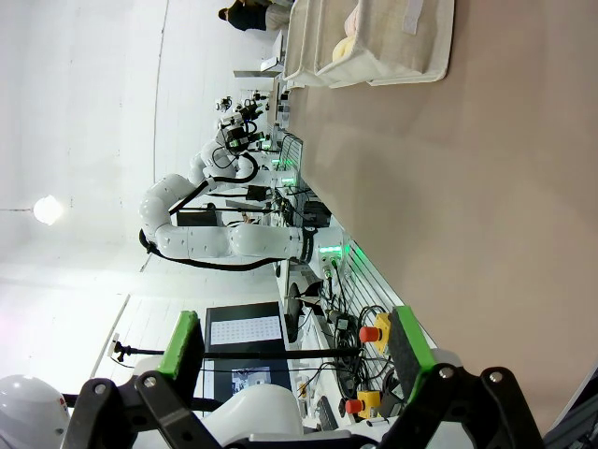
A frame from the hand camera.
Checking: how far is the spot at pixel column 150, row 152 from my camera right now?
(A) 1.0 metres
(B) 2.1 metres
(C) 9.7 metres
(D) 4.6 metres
D
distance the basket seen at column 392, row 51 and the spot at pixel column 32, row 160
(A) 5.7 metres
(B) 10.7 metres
A
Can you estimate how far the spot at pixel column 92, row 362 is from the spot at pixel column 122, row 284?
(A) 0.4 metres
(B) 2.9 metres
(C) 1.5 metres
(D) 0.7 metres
C
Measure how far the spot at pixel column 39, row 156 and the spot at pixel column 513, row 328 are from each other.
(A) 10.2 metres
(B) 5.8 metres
B
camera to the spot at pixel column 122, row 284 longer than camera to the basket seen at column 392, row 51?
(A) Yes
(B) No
A
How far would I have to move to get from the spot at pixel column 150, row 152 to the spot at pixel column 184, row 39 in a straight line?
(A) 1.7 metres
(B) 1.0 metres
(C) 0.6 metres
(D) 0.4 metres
A
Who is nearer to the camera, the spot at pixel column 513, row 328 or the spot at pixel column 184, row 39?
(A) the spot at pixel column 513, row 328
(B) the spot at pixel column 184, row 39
A
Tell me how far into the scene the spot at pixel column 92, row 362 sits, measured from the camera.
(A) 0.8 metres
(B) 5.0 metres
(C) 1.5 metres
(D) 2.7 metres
D
